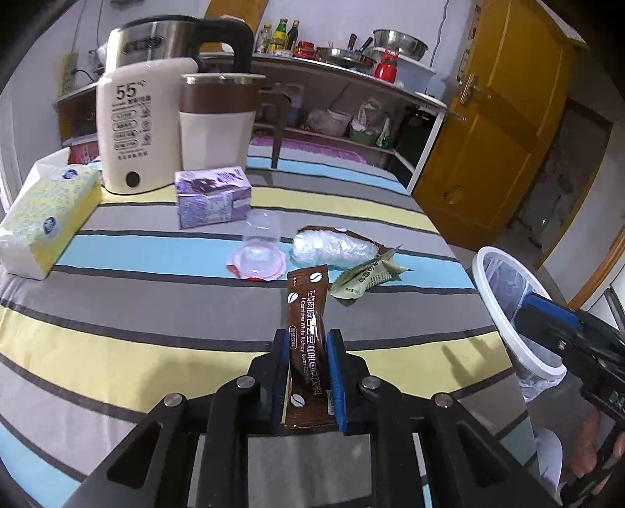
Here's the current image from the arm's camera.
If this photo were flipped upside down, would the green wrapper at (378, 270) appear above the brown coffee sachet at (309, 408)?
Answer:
no
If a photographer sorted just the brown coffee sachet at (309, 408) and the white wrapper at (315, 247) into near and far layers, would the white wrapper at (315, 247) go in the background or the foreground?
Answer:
the background
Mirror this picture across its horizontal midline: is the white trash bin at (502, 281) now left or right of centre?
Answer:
right
